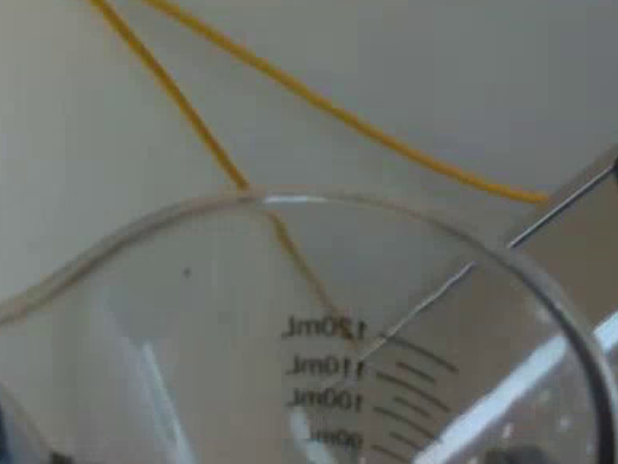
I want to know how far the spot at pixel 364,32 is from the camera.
approximately 110 centimeters

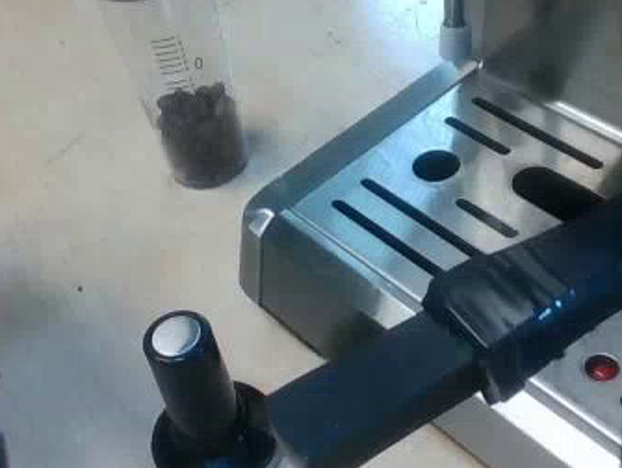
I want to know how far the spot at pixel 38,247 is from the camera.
approximately 54 centimeters

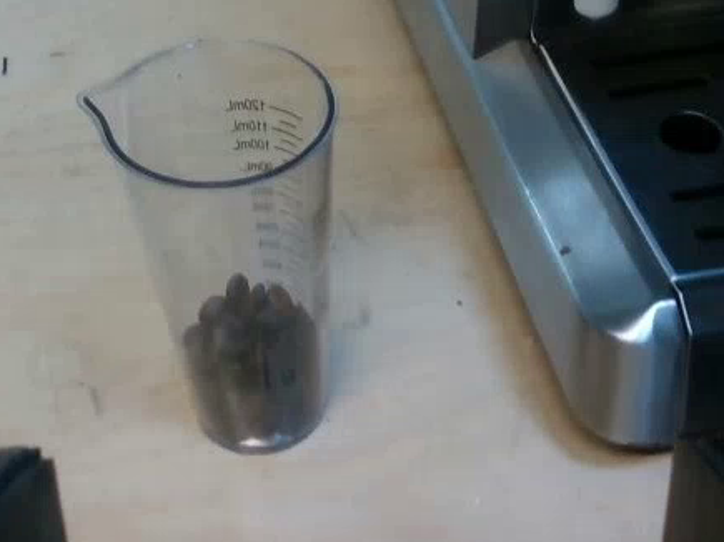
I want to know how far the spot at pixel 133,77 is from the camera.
approximately 24 centimeters

